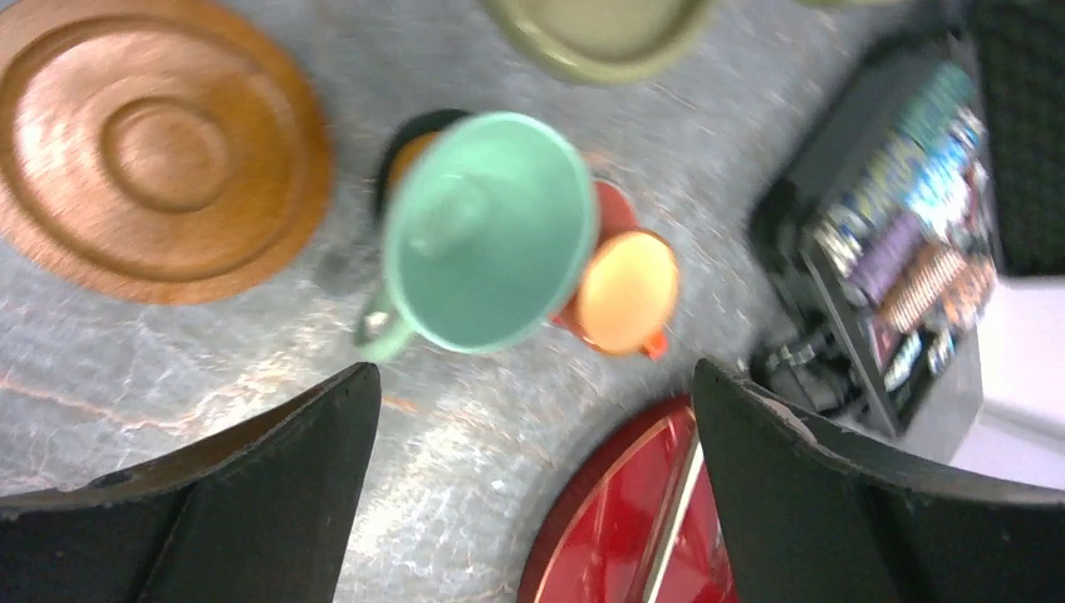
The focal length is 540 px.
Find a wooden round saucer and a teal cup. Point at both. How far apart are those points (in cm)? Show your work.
Wooden round saucer: pixel (167, 157), depth ≈ 19.4 cm
Teal cup: pixel (494, 207), depth ≈ 26.3 cm
Difference across the image ≈ 11.3 cm
Depth difference = 26.3 - 19.4 = 6.9 cm
Straight-line distance = √(difference across the image² + depth difference²) = √(11.3² + 6.9²) = 13.2 cm
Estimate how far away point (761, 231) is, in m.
0.381
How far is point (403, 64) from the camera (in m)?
0.234
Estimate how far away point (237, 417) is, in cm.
23.6
